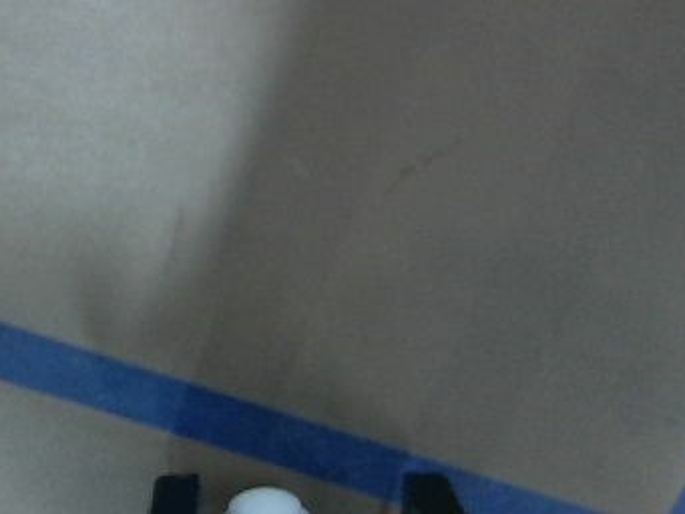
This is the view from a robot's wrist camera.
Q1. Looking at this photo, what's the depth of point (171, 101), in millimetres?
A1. 134 millimetres.

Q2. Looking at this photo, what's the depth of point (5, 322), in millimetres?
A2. 144 millimetres.

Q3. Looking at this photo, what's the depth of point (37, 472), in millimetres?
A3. 154 millimetres.

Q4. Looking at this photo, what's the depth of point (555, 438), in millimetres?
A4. 162 millimetres.

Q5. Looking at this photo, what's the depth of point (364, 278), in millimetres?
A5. 148 millimetres.

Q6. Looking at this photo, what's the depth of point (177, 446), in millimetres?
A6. 155 millimetres.

